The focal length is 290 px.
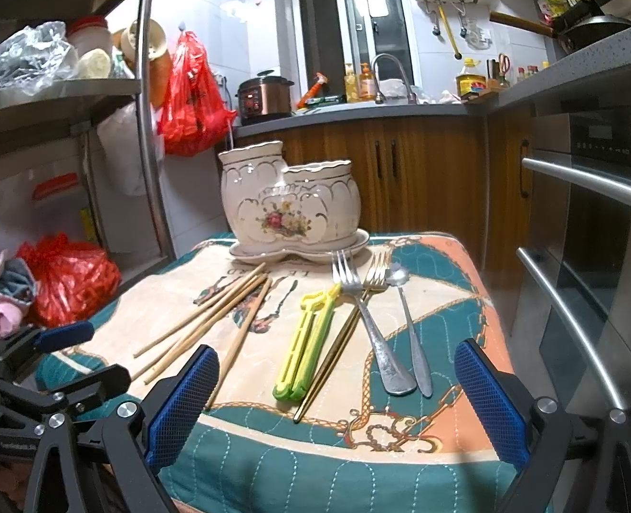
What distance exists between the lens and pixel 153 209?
0.607 metres

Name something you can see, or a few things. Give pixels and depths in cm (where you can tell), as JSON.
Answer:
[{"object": "yellow-green clip", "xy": [306, 344], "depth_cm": 20.5}, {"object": "forks", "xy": [357, 292], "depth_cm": 26.8}, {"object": "matching glossy saucer", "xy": [299, 253]}]

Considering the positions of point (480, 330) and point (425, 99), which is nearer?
point (480, 330)

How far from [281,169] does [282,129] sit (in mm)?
947

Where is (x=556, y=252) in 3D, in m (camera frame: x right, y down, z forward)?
(0.469, -0.012, 0.434)

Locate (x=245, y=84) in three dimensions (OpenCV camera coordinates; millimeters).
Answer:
(-363, -855, 1264)

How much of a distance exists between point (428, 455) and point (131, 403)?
0.423 ft

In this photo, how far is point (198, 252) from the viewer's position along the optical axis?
1.486ft

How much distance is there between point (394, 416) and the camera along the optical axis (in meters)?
0.140

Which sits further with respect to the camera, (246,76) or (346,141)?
(246,76)

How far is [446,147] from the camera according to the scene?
0.996m

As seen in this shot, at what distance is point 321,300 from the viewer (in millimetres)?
266

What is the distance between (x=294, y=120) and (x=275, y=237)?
0.941 metres

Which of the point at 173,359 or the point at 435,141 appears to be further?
the point at 435,141

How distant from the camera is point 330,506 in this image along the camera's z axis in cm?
9.8

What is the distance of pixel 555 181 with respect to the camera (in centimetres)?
41.5

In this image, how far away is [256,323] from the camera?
25.0 centimetres

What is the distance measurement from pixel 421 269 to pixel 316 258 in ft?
0.401
